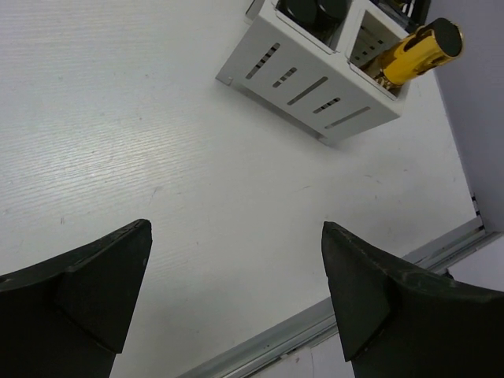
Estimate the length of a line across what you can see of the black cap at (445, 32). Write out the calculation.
Actual size ≈ 3.6 cm
Edge pixels: (440, 18), (455, 55)
Size in the image = √((455 - 440)² + (55 - 18)²) = 40 px
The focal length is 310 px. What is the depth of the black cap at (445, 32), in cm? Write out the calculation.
Depth = focal length · actual size / size in the image = 310 · 3.6 / 40 = 27.9 cm
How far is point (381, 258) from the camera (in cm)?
9.6
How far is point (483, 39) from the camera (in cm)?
53.9
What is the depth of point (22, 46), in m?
0.317
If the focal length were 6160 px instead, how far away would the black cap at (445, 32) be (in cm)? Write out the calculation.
Depth = focal length · actual size / size in the image = 6160 · 3.6 / 40 = 554.4 cm
